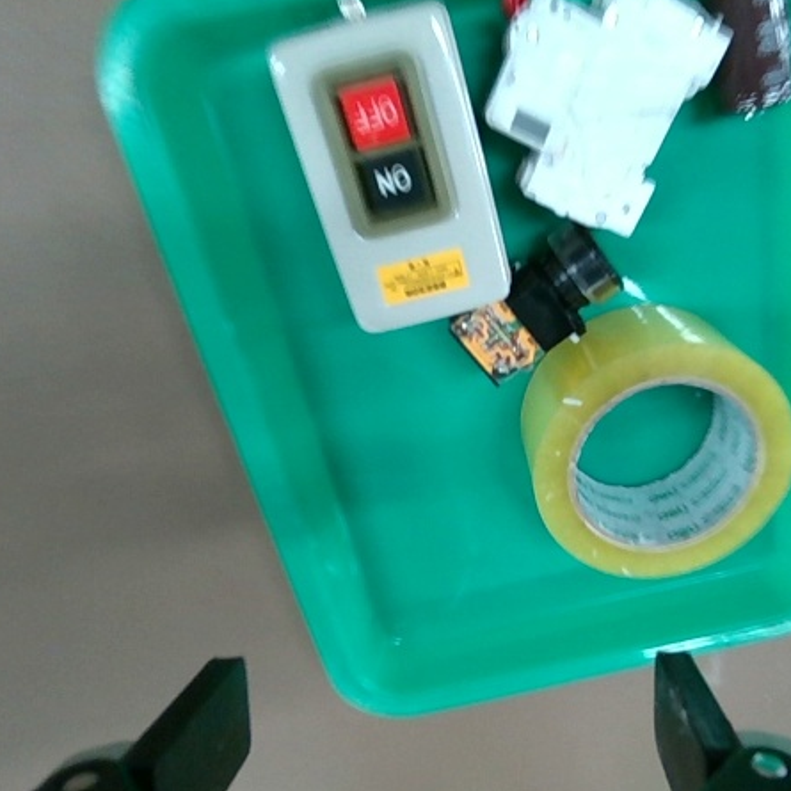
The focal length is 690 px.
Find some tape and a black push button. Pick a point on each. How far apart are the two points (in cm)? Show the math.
Tape: at (672, 525), depth ≈ 31.1 cm
Black push button: at (395, 178), depth ≈ 22.1 cm
Gap across the image ≈ 16.9 cm
Depth gap = 31.1 − 22.1 = 9.0 cm
Distance = √(gap across the image² + depth gap²) = √(16.9² + 9.0²) = 19.1 cm
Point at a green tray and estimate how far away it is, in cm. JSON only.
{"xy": [439, 594], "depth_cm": 35.7}
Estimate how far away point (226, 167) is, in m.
0.259
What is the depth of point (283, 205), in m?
0.268
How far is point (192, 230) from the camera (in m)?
0.245
